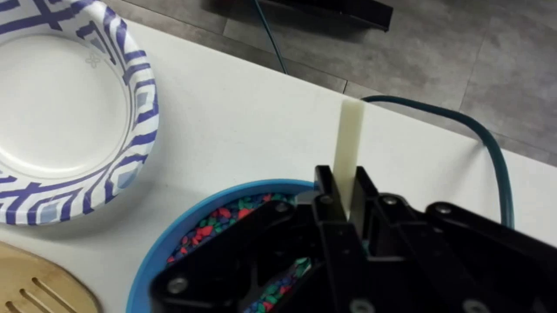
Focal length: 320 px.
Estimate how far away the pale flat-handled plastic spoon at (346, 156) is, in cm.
15.3
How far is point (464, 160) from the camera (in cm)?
28.1
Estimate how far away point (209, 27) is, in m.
1.03
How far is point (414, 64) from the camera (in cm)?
116.0
